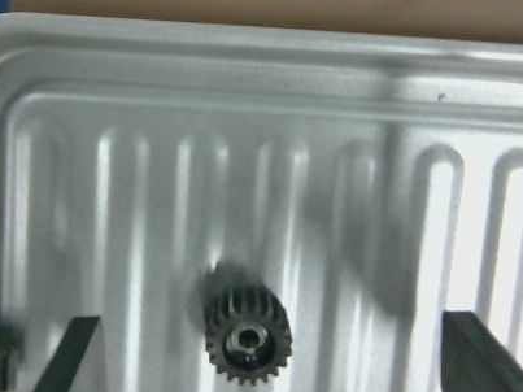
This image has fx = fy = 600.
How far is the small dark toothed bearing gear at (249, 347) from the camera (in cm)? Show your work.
Real size: about 2.2 cm
Edges: (238, 289), (256, 380)
Apparent size = sqrt((256 - 238)^2 + (380 - 289)^2) = 93 px
Depth = focal length * real size / apparent size = 600 * 2.2 / 93 = 14.2 cm
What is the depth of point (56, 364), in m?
0.122
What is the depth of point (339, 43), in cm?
14.0
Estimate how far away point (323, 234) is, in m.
0.156
